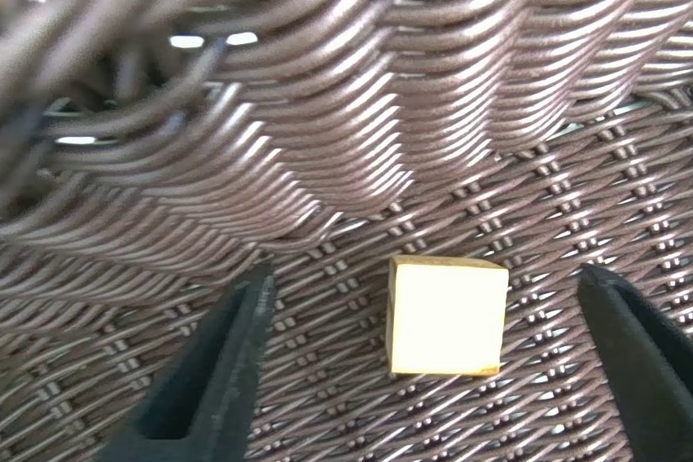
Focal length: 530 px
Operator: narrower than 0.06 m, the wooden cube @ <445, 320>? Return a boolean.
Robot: true
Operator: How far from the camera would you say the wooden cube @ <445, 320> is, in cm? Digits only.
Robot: 12.3
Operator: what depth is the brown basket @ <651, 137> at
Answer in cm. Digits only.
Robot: 14.3
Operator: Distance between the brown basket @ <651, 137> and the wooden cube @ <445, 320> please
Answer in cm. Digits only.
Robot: 8.0
